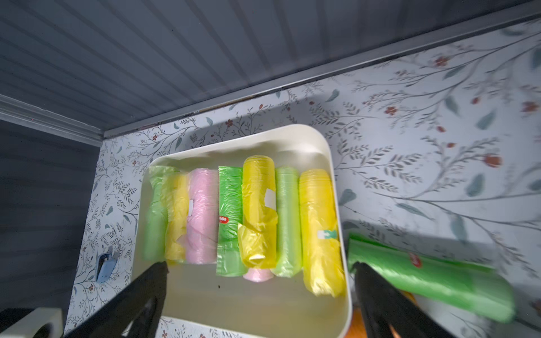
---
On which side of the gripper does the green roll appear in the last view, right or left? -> right
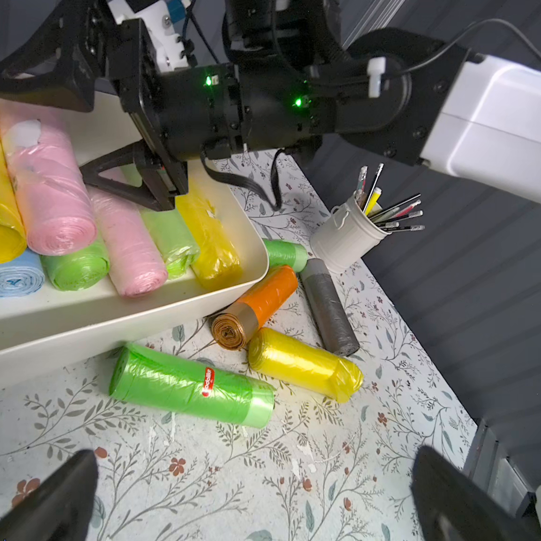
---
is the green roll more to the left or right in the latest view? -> left
